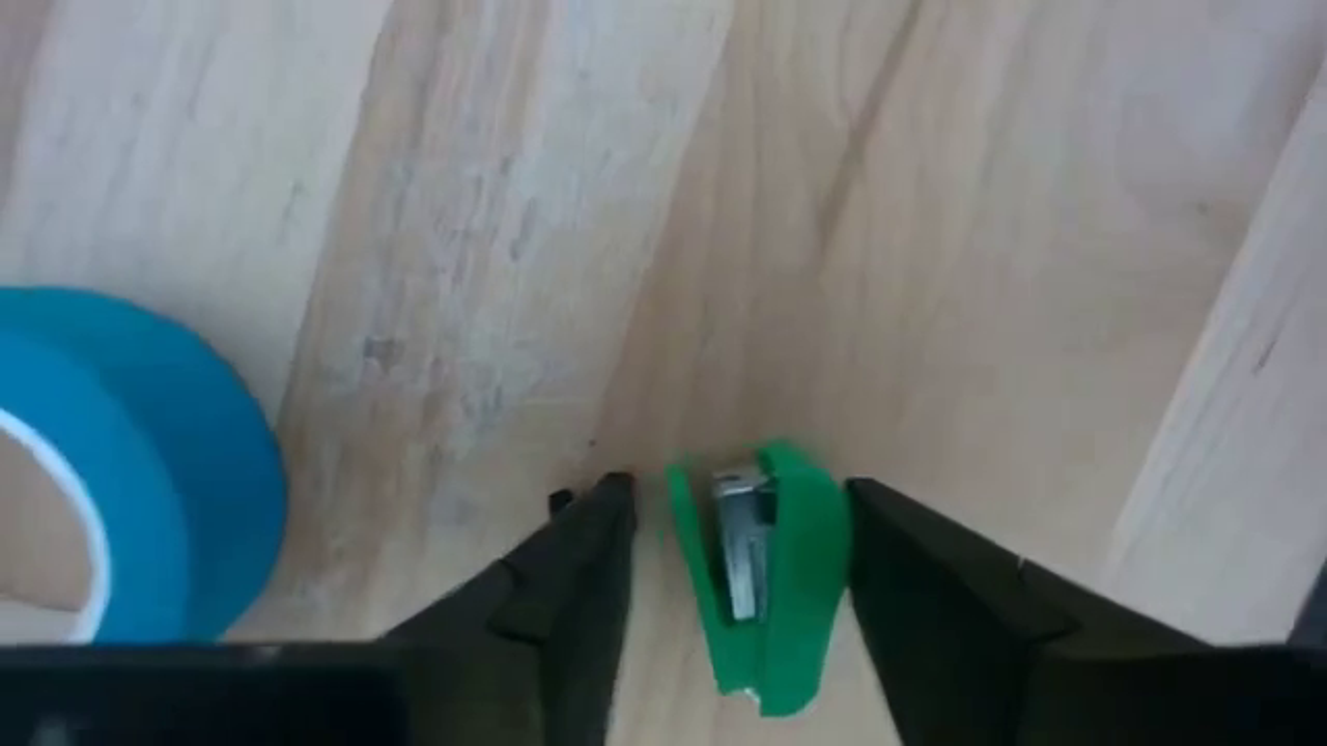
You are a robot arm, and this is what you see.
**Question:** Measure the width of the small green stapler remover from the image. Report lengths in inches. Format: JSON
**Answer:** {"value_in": 0.8}

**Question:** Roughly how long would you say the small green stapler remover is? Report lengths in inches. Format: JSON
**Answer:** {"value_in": 1.3}

